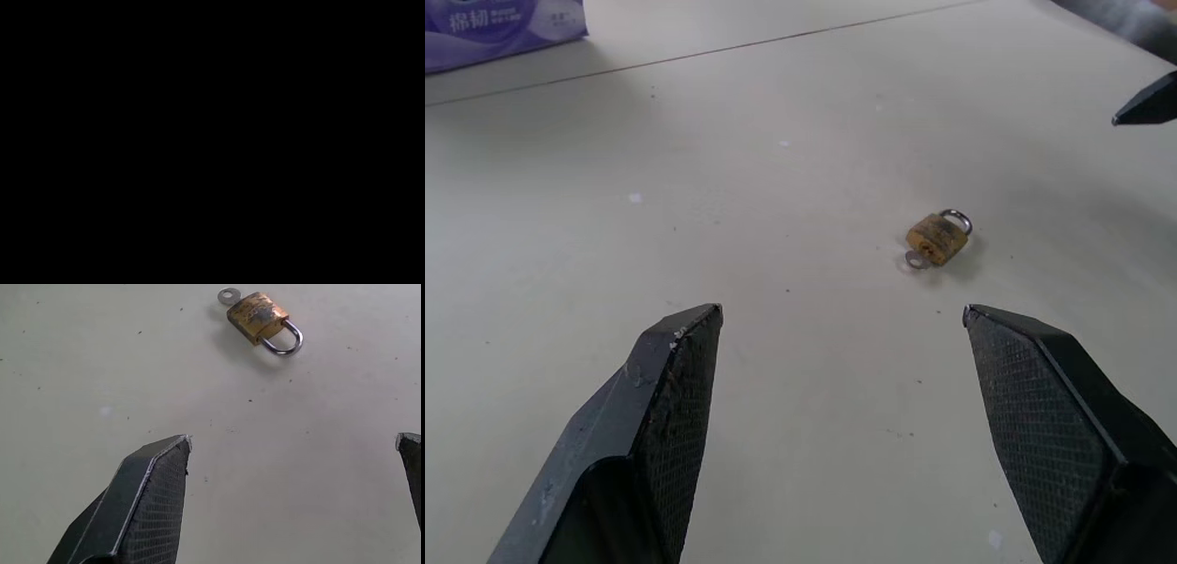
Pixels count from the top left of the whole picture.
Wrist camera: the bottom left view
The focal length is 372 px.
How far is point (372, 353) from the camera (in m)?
0.173
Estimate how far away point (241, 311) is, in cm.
17.5
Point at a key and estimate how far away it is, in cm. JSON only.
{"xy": [226, 296], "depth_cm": 19.2}
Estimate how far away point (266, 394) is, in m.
0.163
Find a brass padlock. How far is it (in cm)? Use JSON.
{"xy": [260, 315], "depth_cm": 17.3}
